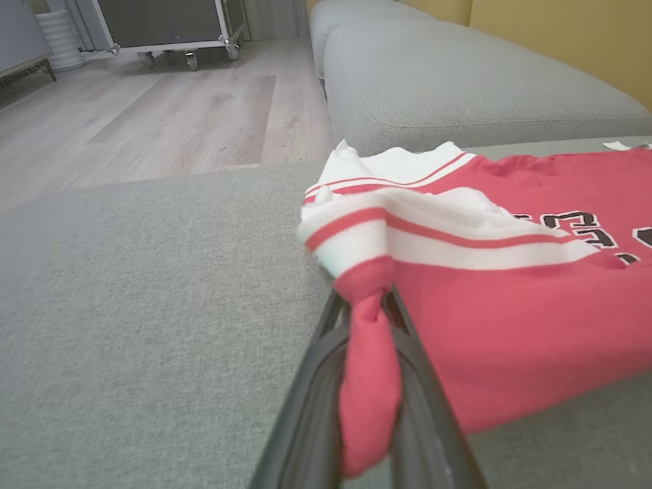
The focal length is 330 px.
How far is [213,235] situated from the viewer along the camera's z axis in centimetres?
25.4

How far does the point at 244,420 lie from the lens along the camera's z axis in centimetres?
14.4

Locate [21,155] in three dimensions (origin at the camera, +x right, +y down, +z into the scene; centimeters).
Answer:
(-118.2, -34.7, 138.1)

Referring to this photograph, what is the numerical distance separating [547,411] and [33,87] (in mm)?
3021

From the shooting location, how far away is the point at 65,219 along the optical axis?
1.001ft

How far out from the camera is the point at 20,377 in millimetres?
175

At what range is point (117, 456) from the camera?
0.14 m

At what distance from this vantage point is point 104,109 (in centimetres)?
175.3

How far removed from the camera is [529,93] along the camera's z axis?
55.0 centimetres

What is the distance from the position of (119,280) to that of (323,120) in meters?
1.38

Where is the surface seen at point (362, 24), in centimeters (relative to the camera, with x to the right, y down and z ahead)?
(13.2, -79.8, 121.1)

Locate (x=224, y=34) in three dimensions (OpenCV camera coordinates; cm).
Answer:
(-62.4, -130.0, 215.7)

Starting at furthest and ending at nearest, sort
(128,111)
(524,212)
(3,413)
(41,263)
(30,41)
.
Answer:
1. (30,41)
2. (128,111)
3. (41,263)
4. (524,212)
5. (3,413)

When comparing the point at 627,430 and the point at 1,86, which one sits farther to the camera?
the point at 1,86

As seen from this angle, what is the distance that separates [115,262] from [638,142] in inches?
22.38

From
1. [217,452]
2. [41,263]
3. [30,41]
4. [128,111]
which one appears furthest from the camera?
[30,41]

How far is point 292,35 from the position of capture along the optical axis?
3.11 meters

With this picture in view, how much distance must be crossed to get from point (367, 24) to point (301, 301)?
1.30 metres

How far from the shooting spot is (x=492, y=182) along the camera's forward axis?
0.867 ft

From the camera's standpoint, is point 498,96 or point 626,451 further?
point 498,96

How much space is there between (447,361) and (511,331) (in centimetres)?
2.8

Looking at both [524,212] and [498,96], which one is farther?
[498,96]

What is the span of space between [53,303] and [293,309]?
0.499 ft
